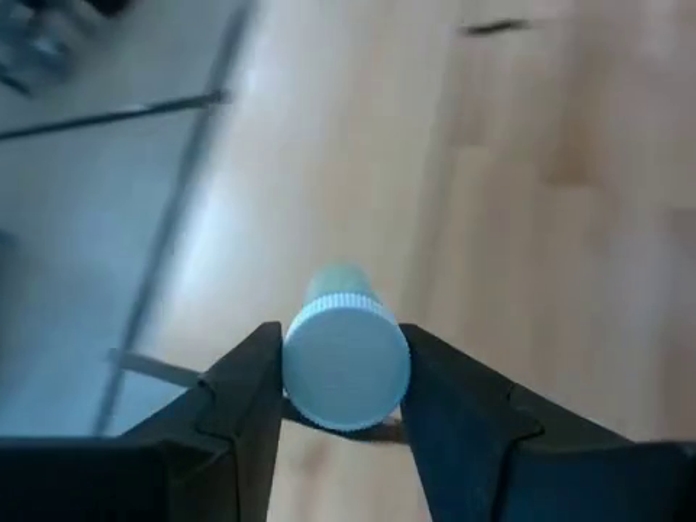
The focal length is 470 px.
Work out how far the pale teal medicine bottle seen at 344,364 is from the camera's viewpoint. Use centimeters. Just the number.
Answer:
9.1
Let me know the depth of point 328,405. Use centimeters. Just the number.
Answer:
9.2
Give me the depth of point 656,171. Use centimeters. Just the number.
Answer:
37.4
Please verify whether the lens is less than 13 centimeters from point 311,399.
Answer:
yes
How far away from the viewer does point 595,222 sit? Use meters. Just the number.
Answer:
0.381
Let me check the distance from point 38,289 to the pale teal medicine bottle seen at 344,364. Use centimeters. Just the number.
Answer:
263.0
